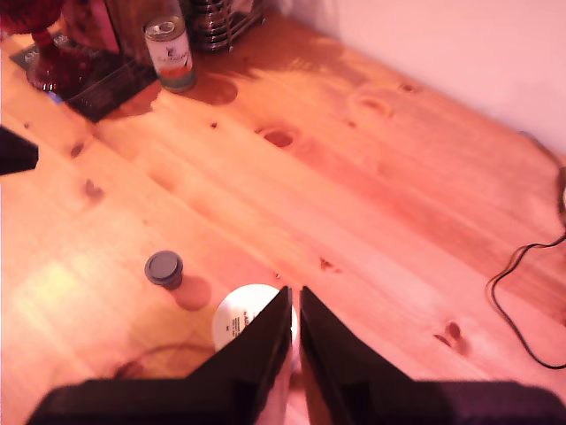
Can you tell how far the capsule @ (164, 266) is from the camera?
399 mm
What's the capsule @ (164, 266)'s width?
36 mm
